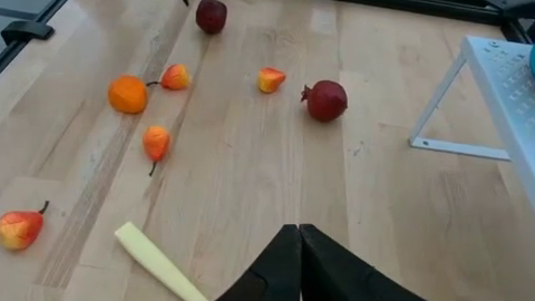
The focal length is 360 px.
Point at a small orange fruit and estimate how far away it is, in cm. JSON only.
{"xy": [127, 89], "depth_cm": 40.0}
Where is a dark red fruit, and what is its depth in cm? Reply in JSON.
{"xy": [324, 97], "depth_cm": 41.7}
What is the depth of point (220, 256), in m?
0.32
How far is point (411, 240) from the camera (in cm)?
35.4
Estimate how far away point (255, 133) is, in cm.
41.8
